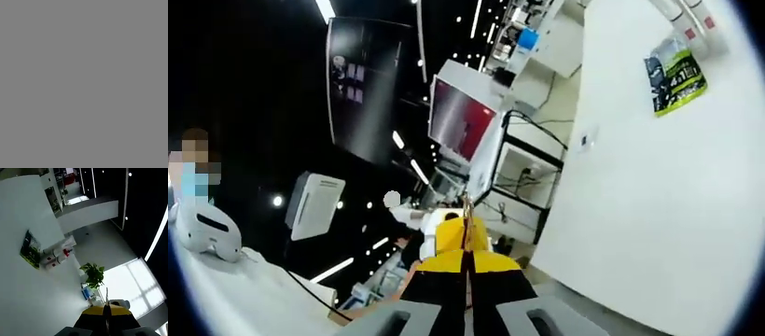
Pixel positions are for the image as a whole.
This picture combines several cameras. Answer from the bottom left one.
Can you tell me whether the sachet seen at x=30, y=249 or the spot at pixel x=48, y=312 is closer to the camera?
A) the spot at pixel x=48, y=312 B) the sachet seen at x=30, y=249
A
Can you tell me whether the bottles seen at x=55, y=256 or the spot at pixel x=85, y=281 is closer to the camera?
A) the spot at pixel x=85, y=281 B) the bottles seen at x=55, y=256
B
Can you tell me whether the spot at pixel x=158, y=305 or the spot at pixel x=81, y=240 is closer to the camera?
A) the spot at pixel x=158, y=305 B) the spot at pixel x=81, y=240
A
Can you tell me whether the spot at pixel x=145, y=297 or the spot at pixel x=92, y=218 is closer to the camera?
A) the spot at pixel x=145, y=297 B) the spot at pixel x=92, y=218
A
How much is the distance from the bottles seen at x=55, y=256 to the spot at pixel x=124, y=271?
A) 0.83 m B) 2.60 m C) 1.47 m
B
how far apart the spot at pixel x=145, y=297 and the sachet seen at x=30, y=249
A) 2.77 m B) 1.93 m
A
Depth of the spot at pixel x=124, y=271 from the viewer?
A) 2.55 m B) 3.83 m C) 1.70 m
A
